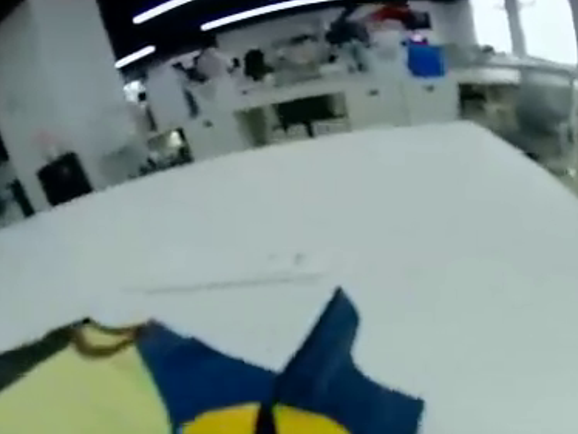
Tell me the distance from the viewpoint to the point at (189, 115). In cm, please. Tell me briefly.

Along the camera's viewing axis, the point at (189, 115) is 229.2 centimetres out.

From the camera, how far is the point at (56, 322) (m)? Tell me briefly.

The point at (56, 322) lies at roughly 0.395 metres from the camera.

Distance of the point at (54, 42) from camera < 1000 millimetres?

No.

